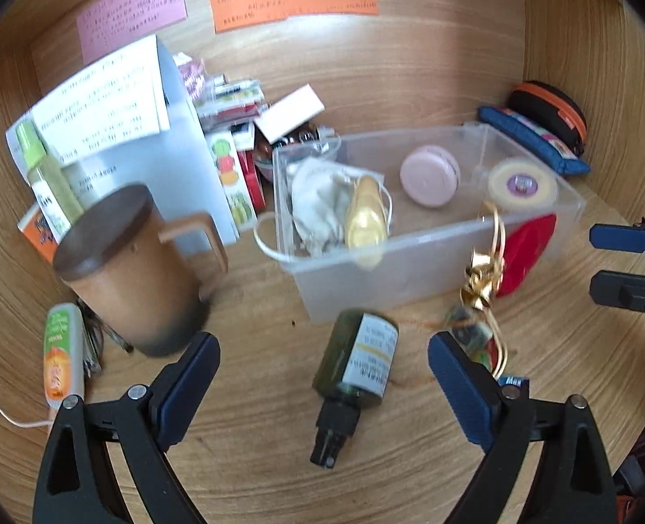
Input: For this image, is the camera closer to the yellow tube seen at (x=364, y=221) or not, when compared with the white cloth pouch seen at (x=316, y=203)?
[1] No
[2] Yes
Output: [2] Yes
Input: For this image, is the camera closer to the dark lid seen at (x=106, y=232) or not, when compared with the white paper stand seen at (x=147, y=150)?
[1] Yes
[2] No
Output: [1] Yes
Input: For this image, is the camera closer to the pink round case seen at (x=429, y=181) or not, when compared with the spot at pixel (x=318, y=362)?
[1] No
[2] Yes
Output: [1] No
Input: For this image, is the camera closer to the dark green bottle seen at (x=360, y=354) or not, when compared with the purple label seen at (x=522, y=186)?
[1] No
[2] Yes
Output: [2] Yes
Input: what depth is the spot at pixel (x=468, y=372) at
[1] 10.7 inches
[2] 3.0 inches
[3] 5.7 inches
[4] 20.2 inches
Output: [2] 3.0 inches
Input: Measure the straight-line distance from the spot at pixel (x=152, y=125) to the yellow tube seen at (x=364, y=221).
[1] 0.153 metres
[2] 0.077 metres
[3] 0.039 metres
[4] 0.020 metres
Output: [1] 0.153 metres
